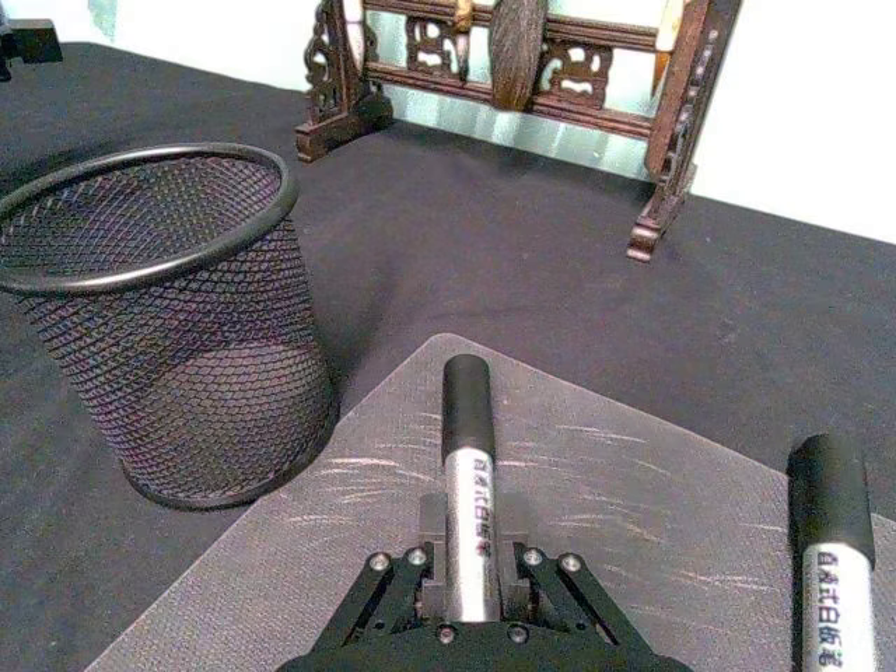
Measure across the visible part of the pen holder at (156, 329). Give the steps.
Real size ≈ 12.4 cm
Opposite edges: (132, 150), (197, 508)
Apparent size = √((197 - 132)² + (508 - 150)²) = 364 px
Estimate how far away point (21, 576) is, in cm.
16.9
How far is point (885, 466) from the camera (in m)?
0.20
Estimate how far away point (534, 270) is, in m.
0.30
